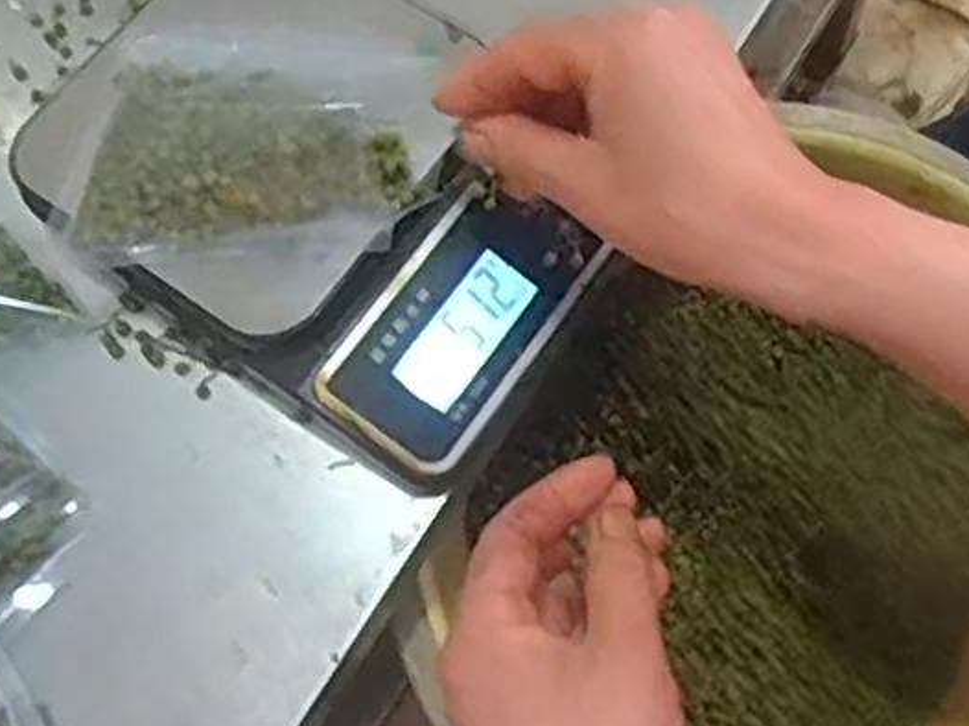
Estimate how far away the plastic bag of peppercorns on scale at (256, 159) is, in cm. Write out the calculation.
Endpoints: (89, 159), (450, 136)
Actual size ≈ 13.3 cm
Size in pixels = √((450 - 89)² + (159 - 136)²) = 362 px
Focal length ≈ 1170 px
Depth = focal length · actual size / size in pixels = 1170 · 13.3 / 362 = 43.0 cm
